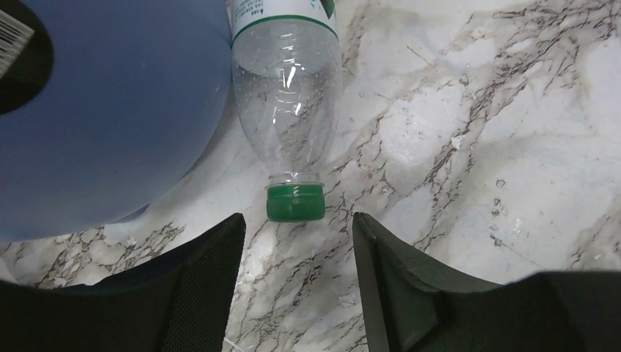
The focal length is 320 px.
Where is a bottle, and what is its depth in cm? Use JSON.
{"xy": [288, 80], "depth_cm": 16.7}
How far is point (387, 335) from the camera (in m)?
0.086
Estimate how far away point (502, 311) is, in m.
0.041
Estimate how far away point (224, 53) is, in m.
0.169
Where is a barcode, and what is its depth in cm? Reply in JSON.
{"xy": [16, 32], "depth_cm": 6.7}
